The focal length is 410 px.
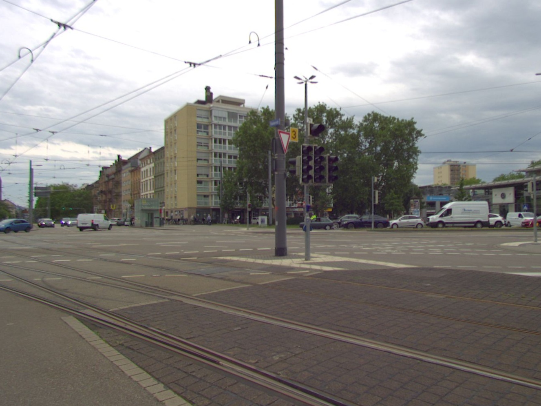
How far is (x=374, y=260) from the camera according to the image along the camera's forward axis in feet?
38.7

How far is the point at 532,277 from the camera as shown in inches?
304

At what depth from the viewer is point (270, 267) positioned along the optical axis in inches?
428

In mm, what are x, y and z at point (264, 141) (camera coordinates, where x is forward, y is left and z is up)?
(64518, 890, 9359)

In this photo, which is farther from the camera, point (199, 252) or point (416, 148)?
point (416, 148)

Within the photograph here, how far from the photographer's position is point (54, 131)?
69.0 ft

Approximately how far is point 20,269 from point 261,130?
5450cm

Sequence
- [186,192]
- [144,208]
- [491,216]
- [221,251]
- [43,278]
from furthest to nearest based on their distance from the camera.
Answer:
[186,192] → [144,208] → [491,216] → [221,251] → [43,278]

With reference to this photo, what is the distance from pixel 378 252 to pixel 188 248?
27.1 feet

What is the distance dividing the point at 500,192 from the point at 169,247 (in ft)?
233

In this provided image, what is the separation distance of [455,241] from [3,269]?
19.9m

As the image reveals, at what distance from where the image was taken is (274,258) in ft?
42.1

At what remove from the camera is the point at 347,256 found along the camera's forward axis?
13.2 metres

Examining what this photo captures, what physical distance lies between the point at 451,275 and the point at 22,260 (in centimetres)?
1332

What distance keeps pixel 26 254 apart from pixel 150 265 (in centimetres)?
724

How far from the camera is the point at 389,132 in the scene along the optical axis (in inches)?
2590

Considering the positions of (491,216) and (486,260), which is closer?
(486,260)

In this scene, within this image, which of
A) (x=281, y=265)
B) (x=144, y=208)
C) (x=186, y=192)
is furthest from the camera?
(x=186, y=192)

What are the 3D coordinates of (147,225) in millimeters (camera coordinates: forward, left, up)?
(65447, 19054, -3369)

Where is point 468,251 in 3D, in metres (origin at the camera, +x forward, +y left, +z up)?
(15.80, -7.99, -1.90)

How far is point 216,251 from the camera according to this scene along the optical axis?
52.4ft

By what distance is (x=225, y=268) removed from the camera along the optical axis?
11126mm

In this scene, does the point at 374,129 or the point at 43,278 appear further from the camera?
the point at 374,129
